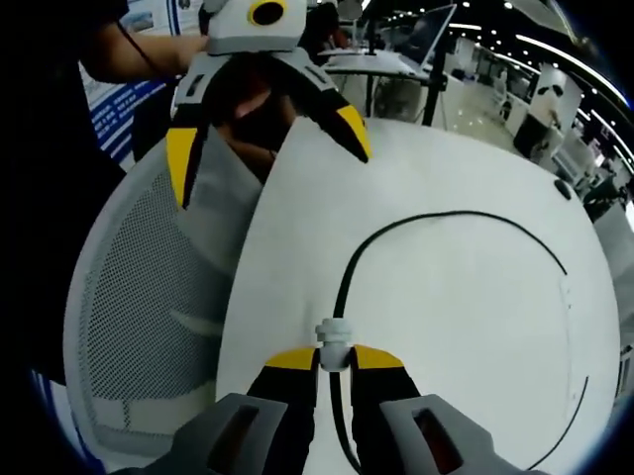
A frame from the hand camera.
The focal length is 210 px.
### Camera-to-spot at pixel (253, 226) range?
28.7 centimeters

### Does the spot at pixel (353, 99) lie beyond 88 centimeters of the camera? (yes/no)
Yes

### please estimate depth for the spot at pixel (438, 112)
143.3 centimeters

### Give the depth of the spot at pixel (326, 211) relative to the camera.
29.7 centimeters

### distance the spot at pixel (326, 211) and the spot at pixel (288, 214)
5.4 centimeters

